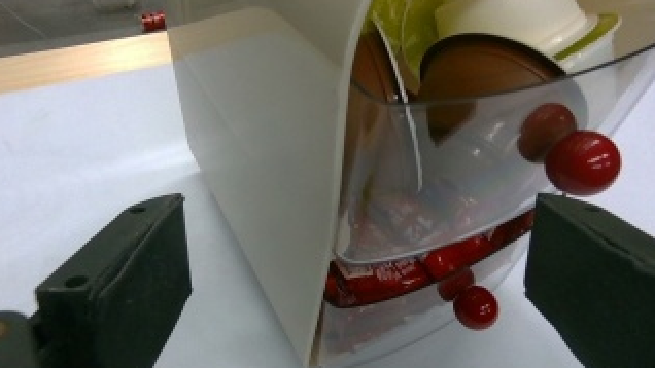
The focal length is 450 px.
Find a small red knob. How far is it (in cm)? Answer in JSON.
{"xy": [474, 307], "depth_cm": 17.2}
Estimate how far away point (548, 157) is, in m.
0.113
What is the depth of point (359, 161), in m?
0.088
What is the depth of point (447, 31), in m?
0.150
